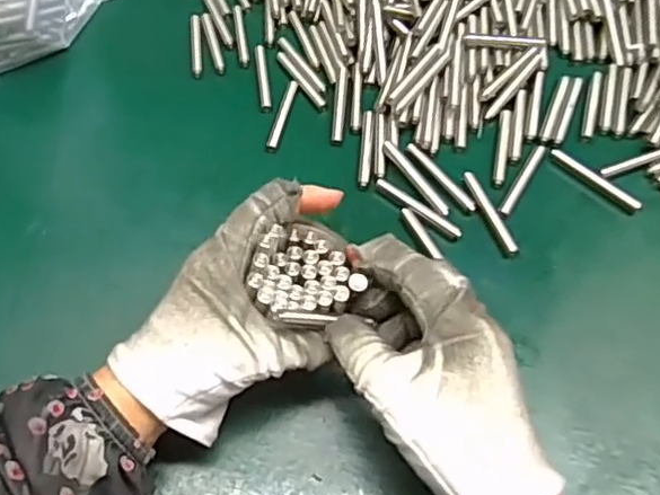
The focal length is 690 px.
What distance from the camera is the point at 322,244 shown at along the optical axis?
34.2cm

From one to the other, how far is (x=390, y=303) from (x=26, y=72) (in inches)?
13.10

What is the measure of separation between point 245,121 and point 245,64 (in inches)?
1.99

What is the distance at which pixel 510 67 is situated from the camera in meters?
0.47

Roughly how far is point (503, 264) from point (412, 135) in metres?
0.10

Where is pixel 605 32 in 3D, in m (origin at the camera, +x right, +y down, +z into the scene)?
(0.192, -0.154, 0.489)

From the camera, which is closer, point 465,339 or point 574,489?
point 465,339

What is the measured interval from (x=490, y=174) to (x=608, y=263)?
0.08 m

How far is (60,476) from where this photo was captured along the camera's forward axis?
11.21 inches

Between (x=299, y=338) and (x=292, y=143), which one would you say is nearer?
(x=299, y=338)

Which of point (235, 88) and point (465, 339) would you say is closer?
point (465, 339)

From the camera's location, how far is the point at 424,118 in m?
0.45

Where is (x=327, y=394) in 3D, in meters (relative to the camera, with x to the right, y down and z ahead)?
(-0.003, 0.074, 0.366)

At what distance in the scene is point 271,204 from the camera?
0.33 metres

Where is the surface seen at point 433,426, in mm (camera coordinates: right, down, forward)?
(40, 70, 288)

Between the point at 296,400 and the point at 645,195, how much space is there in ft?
0.80

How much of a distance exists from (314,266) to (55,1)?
29.1 centimetres

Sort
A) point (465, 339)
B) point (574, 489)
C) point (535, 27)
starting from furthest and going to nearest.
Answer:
point (535, 27)
point (574, 489)
point (465, 339)

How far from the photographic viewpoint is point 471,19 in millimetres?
487

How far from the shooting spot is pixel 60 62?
0.49m

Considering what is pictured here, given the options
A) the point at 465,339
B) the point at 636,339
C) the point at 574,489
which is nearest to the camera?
the point at 465,339

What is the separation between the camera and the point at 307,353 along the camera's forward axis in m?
0.33

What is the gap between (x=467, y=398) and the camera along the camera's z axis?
0.953 ft
